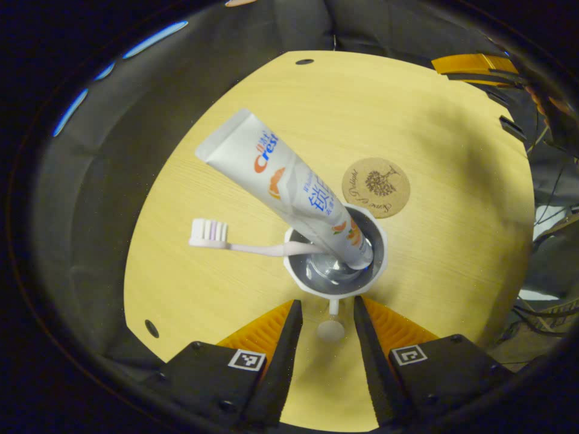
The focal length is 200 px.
Q1. Along the viewing direction, how far away is the round cork coaster at (376, 187) in cm? Roughly is fine. Just the number.
A1. 24

Q2. What's the range from the camera to the wooden desktop at (460, 241) in cm? Roughly is fine. Just the number.
A2. 19

Q3. I want to know how far the spot at pixel (271, 214) is from the camera. In cm, please. Roughly is fine. Just the number.
A3. 27

Q4. How far apart, point to point, are the wooden desktop at (460, 241) and the spot at pixel (389, 299) in cm? Roughly is fine. Just the number.
A4. 14

Q5. Can you tell how far the spot at pixel (470, 276) is from the camera in cm? Roughly is fine. Just the number.
A5. 17

